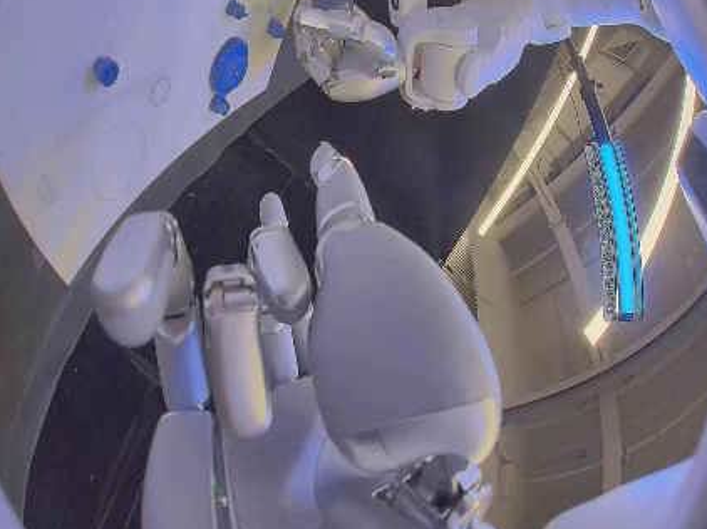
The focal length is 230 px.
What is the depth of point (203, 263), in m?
0.687
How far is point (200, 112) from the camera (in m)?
0.232
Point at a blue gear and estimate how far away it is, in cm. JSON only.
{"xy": [228, 69], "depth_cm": 21.5}
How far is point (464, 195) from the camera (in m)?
1.154
